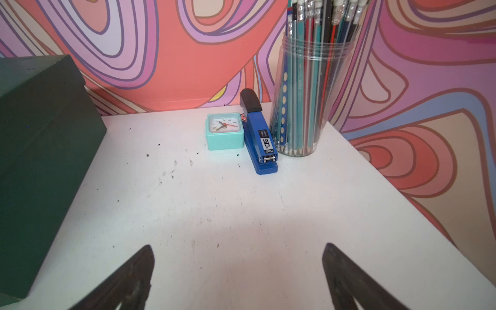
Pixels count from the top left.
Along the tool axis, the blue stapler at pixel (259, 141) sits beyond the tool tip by 18 cm.
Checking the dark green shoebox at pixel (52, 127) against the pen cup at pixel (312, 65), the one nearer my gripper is the pen cup.
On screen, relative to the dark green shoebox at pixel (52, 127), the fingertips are lower.
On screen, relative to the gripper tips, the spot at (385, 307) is lower.
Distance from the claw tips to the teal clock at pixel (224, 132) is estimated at 21 cm.
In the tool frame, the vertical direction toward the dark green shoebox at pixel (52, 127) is up.
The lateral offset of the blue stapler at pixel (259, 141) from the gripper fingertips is 3 cm right.
